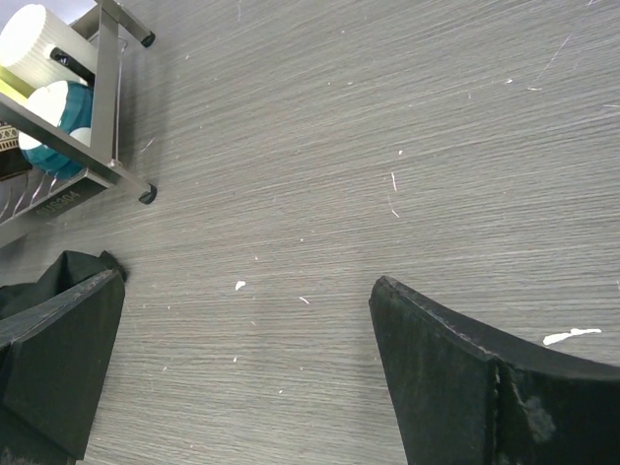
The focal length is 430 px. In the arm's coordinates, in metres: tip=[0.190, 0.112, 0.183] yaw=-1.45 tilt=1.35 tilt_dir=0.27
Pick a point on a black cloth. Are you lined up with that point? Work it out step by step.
Black cloth: pixel (7, 299)
Where the gripper would land, going straight down: (394, 352)
Offset right in the picture ≈ -0.404 m
Offset up in the picture ≈ 0.085 m
Picture right, in the arm's axes = (cos(yaw), sin(yaw)) = (cos(-1.45), sin(-1.45)) = (0.121, -0.993)
Picture up, in the arm's axes = (-sin(yaw), cos(yaw)) = (0.993, 0.121)
Move = offset right × picture right + offset up × picture up = -0.404 × (0.121, -0.993) + 0.085 × (0.993, 0.121) = (0.036, 0.411) m
Goal = tip + move = (0.190, 0.112) + (0.036, 0.411) = (0.226, 0.523) m
Distance to move = √(0.036² + 0.411²) = 0.413 m
Lined up (within 0.02 m)? 0.413 ≥ 0.02, so no
